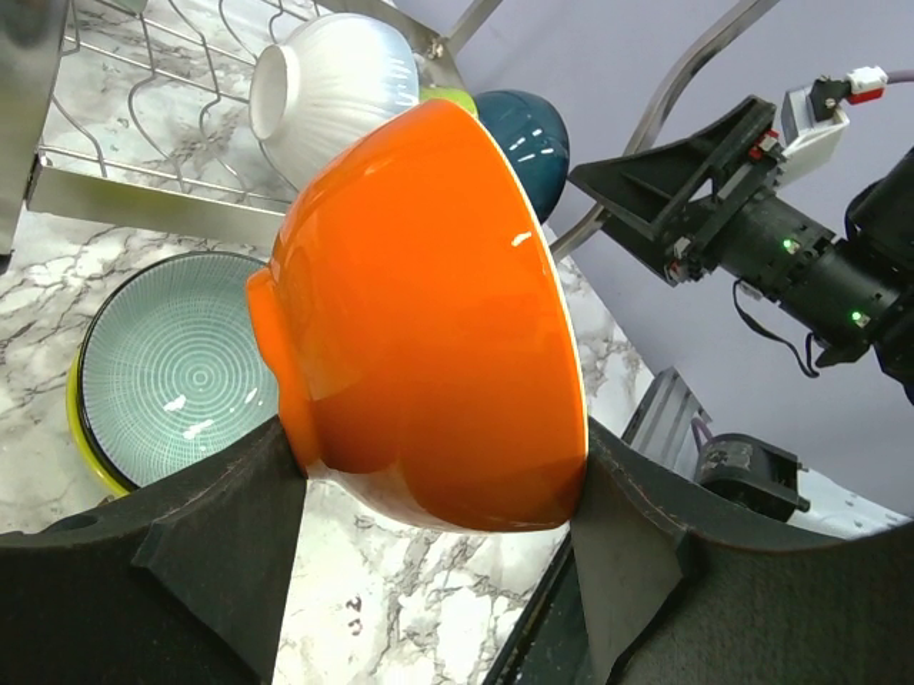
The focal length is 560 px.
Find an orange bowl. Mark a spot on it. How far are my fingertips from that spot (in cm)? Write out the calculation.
Where the fingertips would meet: at (436, 420), depth ≈ 14.9 cm
Orange bowl: at (407, 303), depth ≈ 10.6 cm
Ahead = object depth − fingertip depth = 10.6 − 14.9 = -4.3 cm
Right of the fingertips ≈ -0.3 cm
Down from the fingertips ≈ -2.8 cm
Distance = √(ahead² + right² + down²) = √((-4.3)² + (-0.3)² + (-2.8)²) = 5.1 cm
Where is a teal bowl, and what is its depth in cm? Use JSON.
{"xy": [176, 381], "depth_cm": 26.8}
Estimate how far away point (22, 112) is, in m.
0.20
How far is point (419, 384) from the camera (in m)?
0.11
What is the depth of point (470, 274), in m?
0.10
